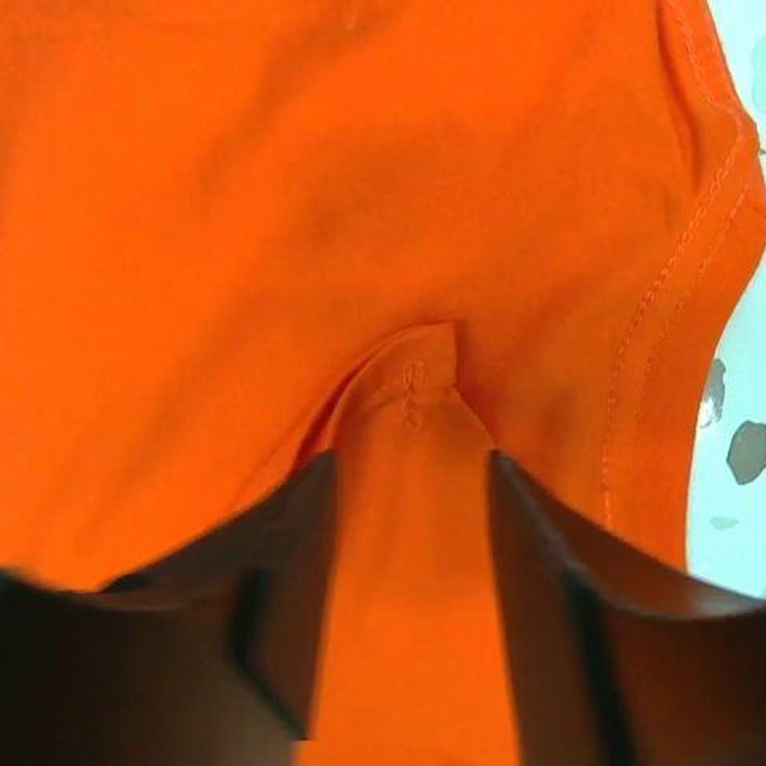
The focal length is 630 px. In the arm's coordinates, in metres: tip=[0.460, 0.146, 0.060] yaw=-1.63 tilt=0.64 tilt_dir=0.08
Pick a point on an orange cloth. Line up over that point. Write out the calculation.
Orange cloth: at (192, 222)
Spot straight below the gripper: (426, 418)
Error right in the image ≈ -0.068 m
Error up in the image ≈ 0.058 m
Image right, in the arm's axes = (cos(yaw), sin(yaw)) = (cos(-1.63), sin(-1.63)) = (-0.059, -0.998)
Image up, in the arm's axes = (-sin(yaw), cos(yaw)) = (0.998, -0.059)
Move = error right × image right + error up × image up = -0.068 × (-0.059, -0.998) + 0.058 × (0.998, -0.059) = (0.062, 0.064) m
Target = tip + move = (0.460, 0.146) + (0.062, 0.064) = (0.522, 0.210) m
Distance to move = √(0.062² + 0.064²) = 0.089 m
Already lined up (within 0.02 m)? 0.089 ≥ 0.02, so no
